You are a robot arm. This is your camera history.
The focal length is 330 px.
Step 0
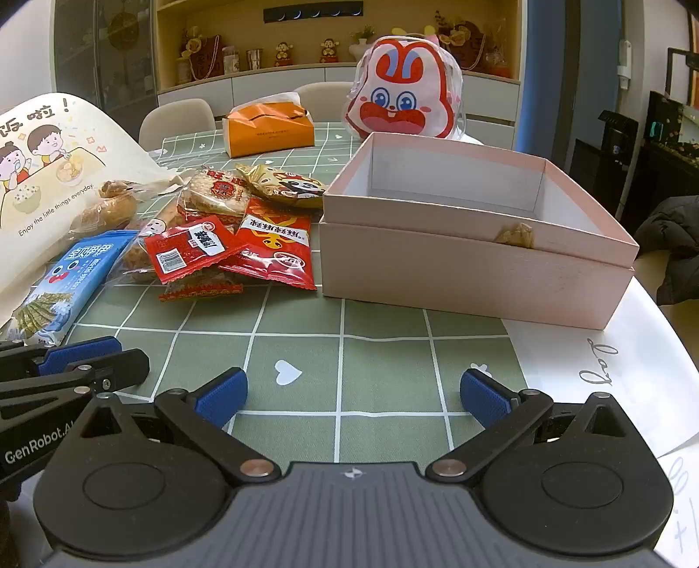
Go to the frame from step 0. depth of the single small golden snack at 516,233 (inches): 6.1
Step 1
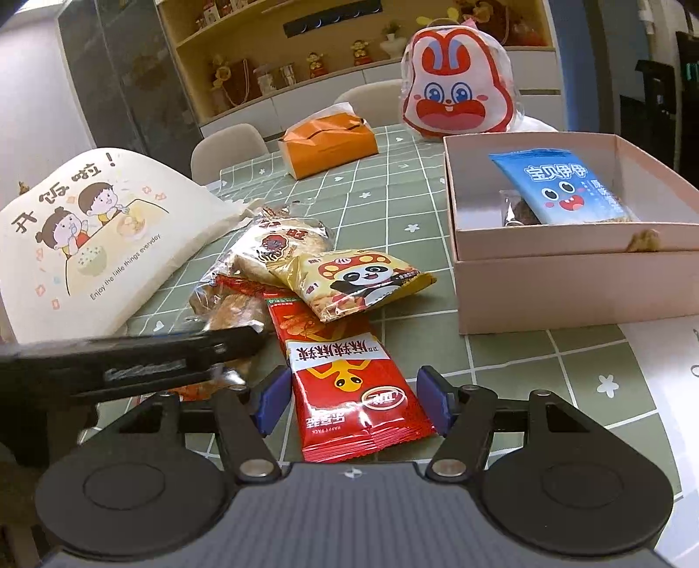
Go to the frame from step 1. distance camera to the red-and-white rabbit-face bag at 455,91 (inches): 17.0
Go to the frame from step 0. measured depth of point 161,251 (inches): 7.7
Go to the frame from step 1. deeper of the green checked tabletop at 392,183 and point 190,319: green checked tabletop at 392,183
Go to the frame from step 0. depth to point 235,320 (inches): 7.4
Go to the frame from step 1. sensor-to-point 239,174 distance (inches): 26.1
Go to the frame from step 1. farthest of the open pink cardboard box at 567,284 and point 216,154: point 216,154
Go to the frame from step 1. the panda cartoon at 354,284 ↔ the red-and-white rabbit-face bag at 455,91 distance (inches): 17.0
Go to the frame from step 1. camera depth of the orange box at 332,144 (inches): 19.6
